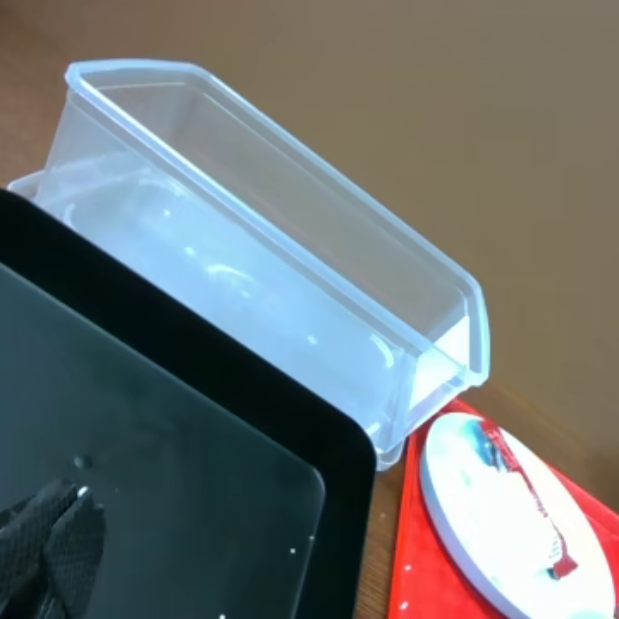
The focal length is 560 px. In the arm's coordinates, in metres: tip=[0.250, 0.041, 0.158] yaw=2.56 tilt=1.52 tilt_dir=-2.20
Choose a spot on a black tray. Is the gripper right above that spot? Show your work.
Black tray: pixel (26, 396)
Spot straight below the gripper: below the picture
Offset right in the picture ≈ -0.079 m
Offset up in the picture ≈ 0.140 m
Picture right, in the arm's axes = (cos(yaw), sin(yaw)) = (cos(2.56), sin(2.56)) = (-0.836, 0.549)
Picture up, in the arm's axes = (-sin(yaw), cos(yaw)) = (-0.549, -0.836)
Move = offset right × picture right + offset up × picture up = -0.079 × (-0.836, 0.549) + 0.140 × (-0.549, -0.836) = (-0.011, -0.160) m
New position = tip + move = (0.250, 0.041) + (-0.011, -0.160) = (0.239, -0.119) m
Distance to move = √((-0.011)² + (-0.160)²) = 0.160 m
Lined up (within 0.02 m)? 0.160 ≥ 0.02, so no
